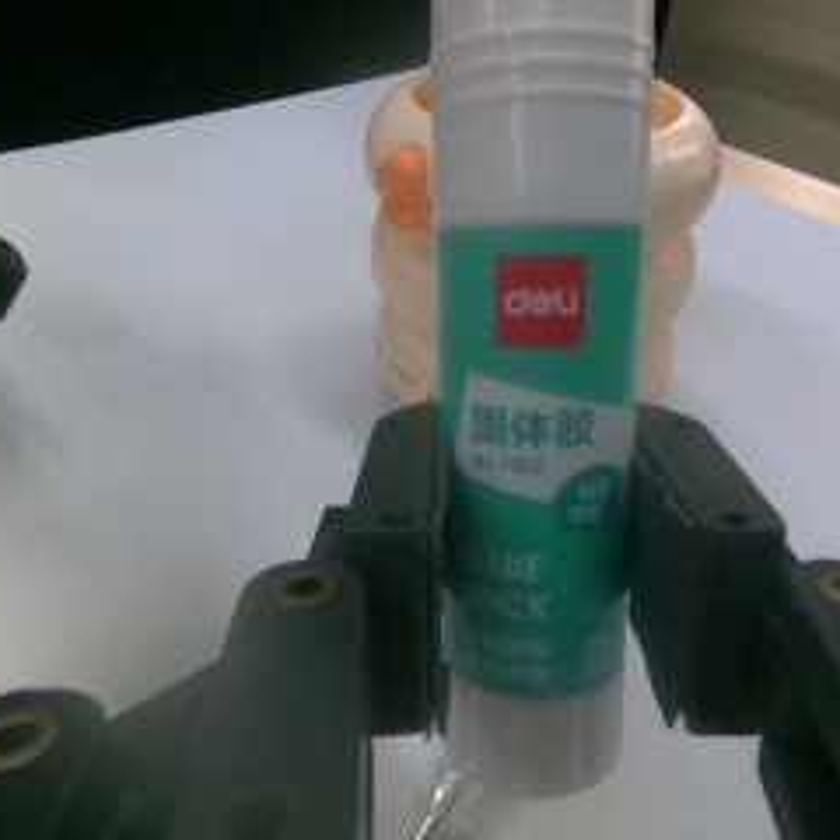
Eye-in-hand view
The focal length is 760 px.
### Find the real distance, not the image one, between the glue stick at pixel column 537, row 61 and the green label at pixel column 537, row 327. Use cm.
about 2.8 centimetres

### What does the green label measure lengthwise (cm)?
about 5.5 centimetres

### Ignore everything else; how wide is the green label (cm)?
about 2.0 centimetres

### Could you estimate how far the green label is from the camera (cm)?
about 8.5 centimetres

